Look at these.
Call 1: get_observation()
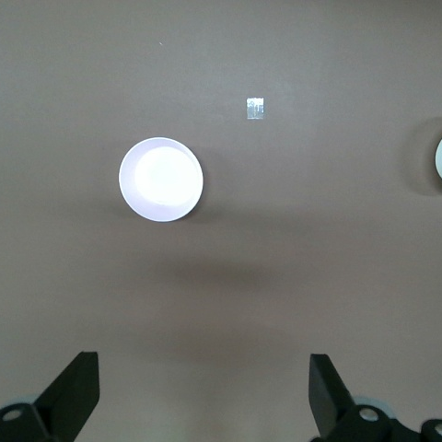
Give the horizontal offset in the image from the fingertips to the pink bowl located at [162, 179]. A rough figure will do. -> 0.09 metres to the left
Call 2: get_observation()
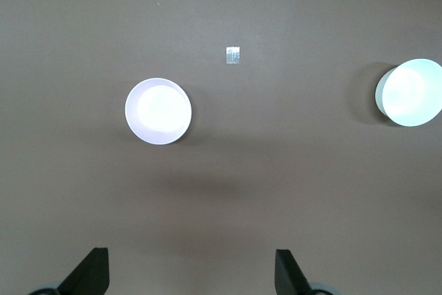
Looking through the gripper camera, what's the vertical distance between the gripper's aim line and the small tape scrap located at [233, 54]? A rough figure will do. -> 0.20 metres up
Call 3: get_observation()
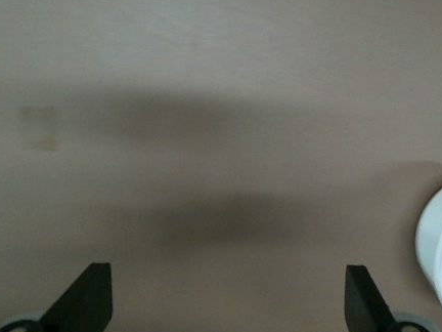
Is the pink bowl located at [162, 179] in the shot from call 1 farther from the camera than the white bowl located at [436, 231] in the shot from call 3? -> yes
